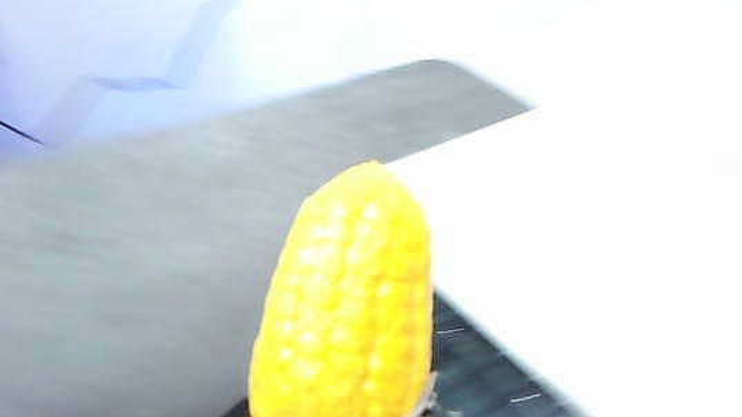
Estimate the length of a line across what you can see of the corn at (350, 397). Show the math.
Physical size ≈ 3.2 cm
Edges: (249, 390), (417, 403)
Apparent size = √((417 - 249)² + (403 - 390)²) = 169 px
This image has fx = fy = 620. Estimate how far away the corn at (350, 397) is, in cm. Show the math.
Distance = focal length · physical size / apparent size = 620 · 3.2 / 169 = 11.7 cm
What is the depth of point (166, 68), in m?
1.038
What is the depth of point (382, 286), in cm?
11.3
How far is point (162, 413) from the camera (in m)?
0.447
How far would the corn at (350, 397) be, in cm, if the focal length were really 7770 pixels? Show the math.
Distance = focal length · physical size / apparent size = 7770 · 3.2 / 169 = 147.1 cm
